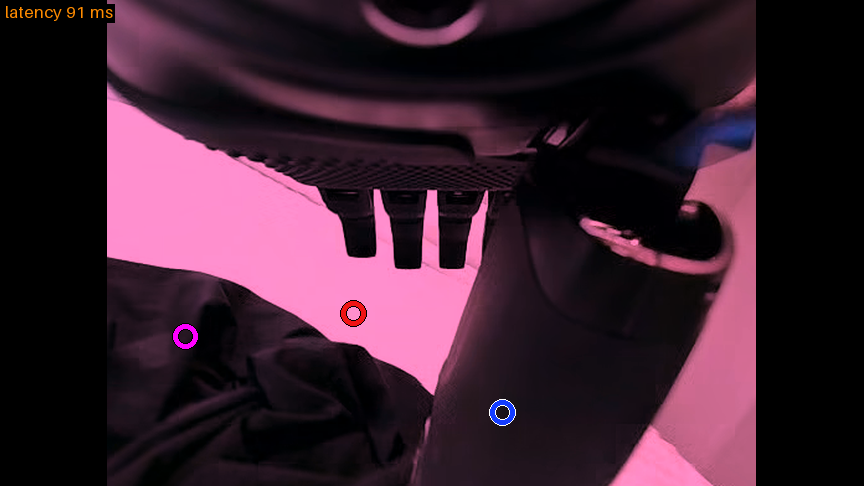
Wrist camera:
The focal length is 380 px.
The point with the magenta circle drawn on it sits 26.4 centimetres from the camera.
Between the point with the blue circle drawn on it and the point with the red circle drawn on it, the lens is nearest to the point with the blue circle drawn on it.
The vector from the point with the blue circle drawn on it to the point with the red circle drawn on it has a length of 40.5 centimetres.
